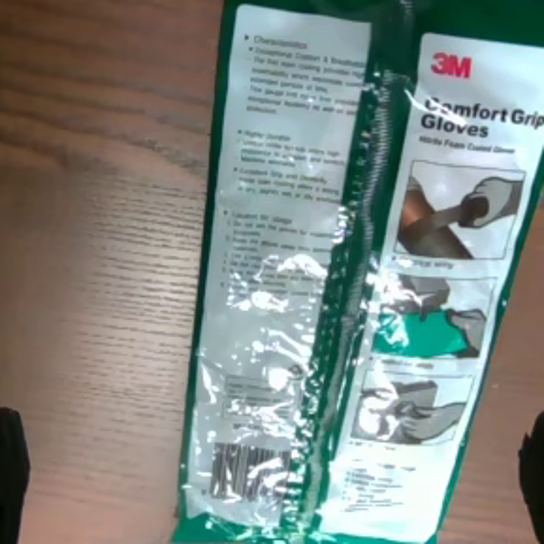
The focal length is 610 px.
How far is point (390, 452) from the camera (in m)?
0.288
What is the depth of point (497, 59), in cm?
23.1
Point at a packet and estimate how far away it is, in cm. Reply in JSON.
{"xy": [413, 4], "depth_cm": 22.5}
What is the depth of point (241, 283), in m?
0.262
